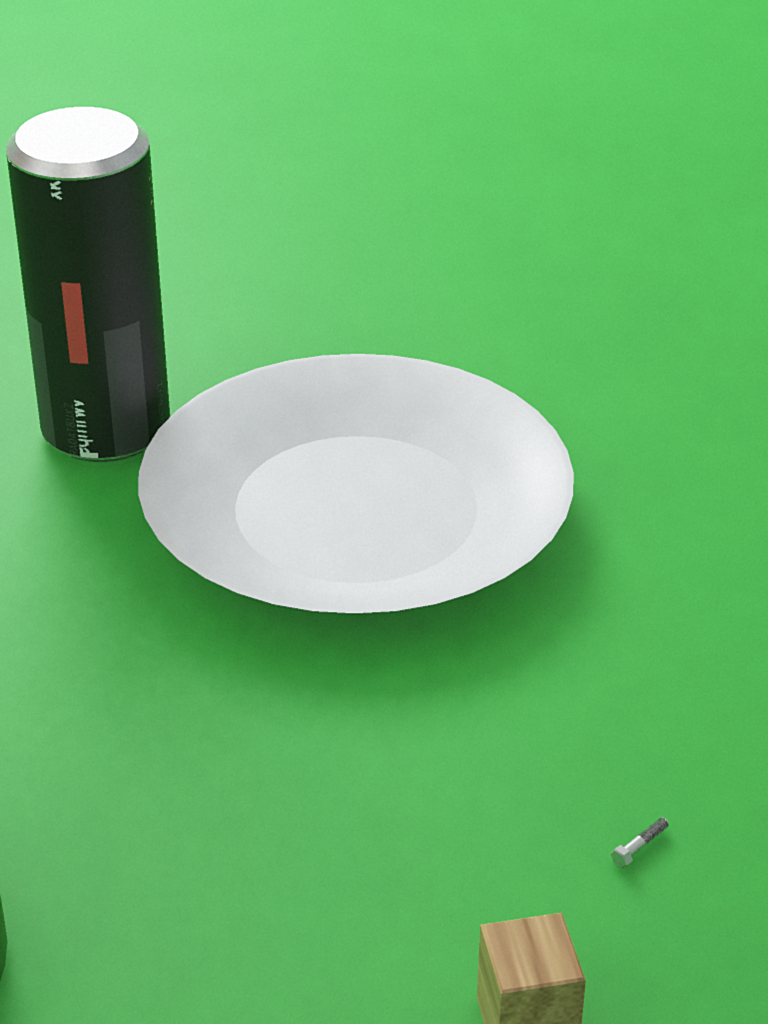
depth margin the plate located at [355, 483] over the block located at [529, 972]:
23.1 cm
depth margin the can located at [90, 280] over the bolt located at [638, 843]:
11.5 cm
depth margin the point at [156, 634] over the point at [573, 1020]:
15.7 cm
